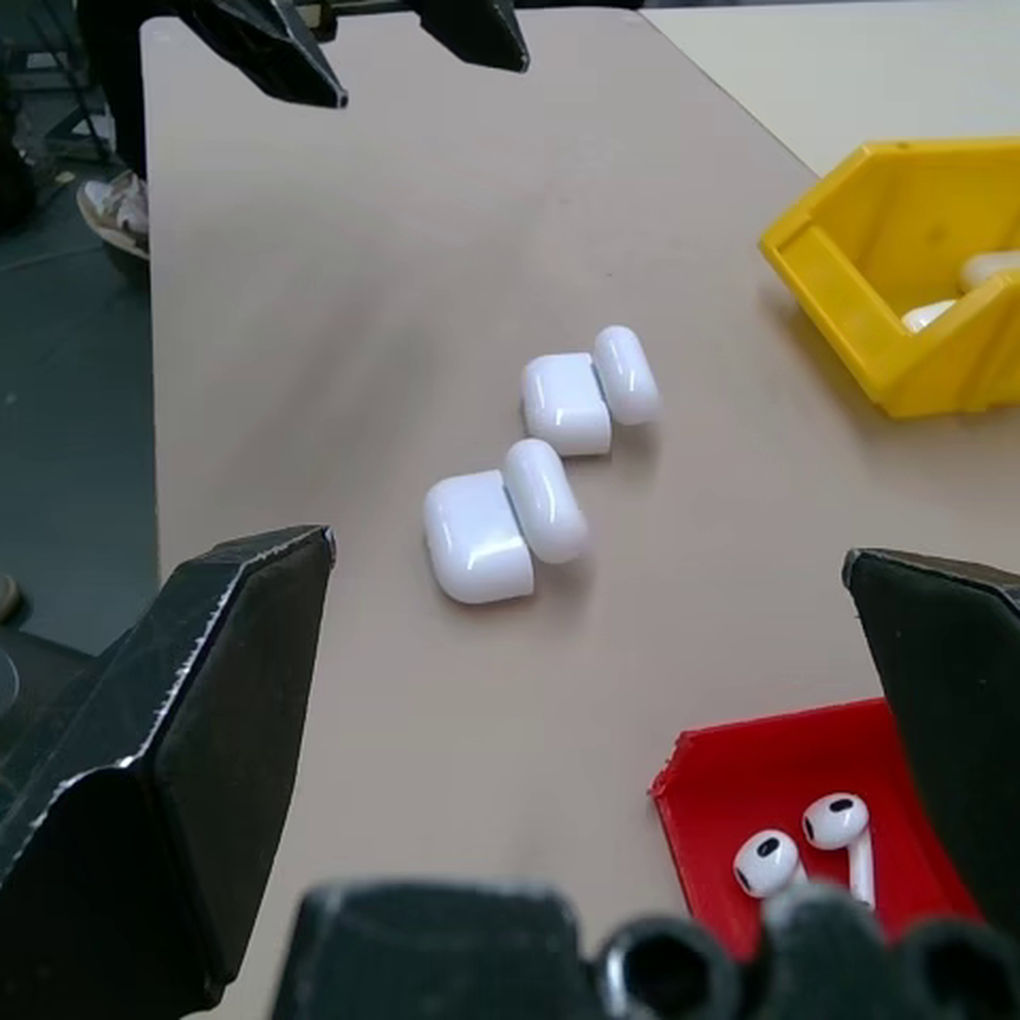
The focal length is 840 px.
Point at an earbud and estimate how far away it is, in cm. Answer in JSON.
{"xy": [768, 865], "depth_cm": 20.7}
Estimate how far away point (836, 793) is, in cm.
23.0
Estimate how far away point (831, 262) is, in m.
0.362
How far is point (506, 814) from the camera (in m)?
0.226
